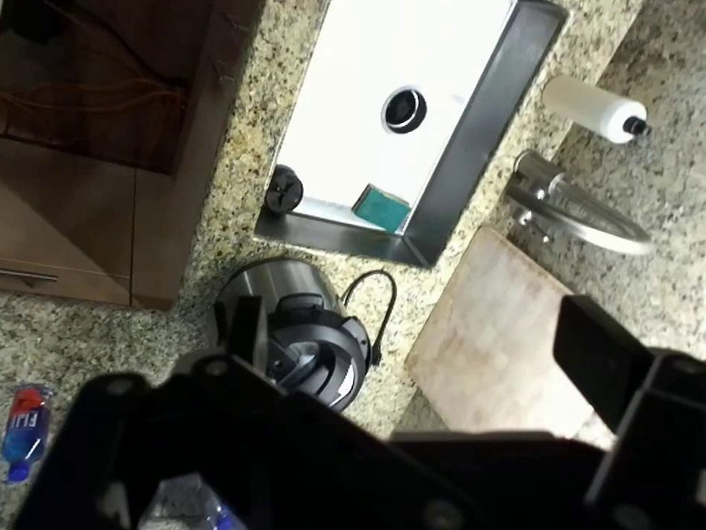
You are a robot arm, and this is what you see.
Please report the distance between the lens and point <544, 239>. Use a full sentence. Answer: The distance from the camera to point <544, 239> is 100.9 centimeters.
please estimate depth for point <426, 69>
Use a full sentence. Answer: In camera coordinates, point <426, 69> has a depth of 103.9 centimeters.
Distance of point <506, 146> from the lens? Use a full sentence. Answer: The scene depth at point <506, 146> is 99.4 centimeters.
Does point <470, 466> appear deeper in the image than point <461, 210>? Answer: No.
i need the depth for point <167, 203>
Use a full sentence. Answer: The depth of point <167, 203> is 142.1 centimeters.
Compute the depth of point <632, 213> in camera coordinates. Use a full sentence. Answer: The camera is separated from point <632, 213> by 87.1 centimeters.
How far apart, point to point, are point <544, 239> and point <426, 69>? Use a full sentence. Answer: The segment joining point <544, 239> and point <426, 69> has a length of 38.7 centimeters.
